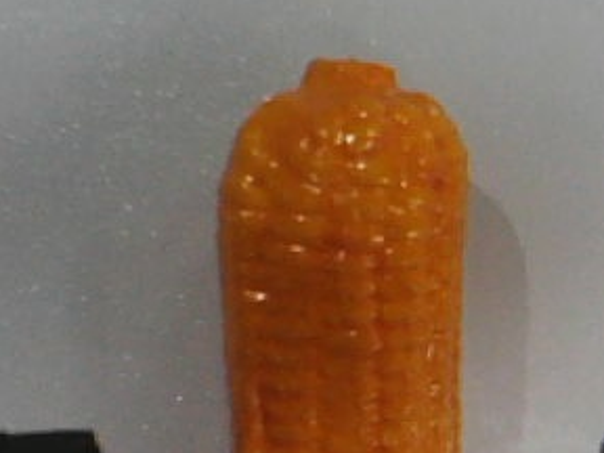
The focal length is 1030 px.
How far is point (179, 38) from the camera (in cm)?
21.3
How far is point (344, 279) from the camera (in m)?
0.165
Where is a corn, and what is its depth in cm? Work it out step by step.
Pixel: (344, 187)
Endpoints: (233, 410), (458, 410)
Span in the image = 458 − 233 = 225 px
True span ≈ 3.8 cm
Depth = focal length × true span ÷ span in the image = 1030 × 3.8 ÷ 225 = 17.4 cm
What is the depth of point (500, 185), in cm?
20.8
